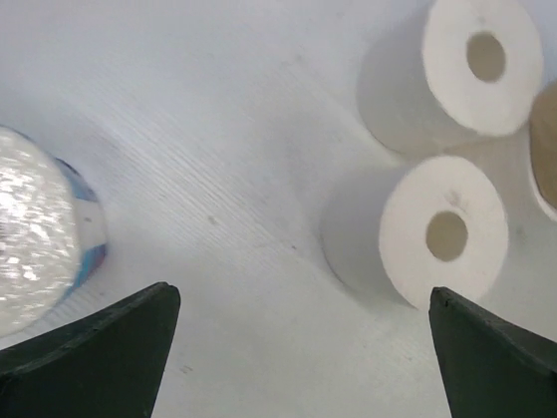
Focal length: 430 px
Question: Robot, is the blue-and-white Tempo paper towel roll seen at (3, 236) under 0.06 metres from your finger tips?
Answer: no

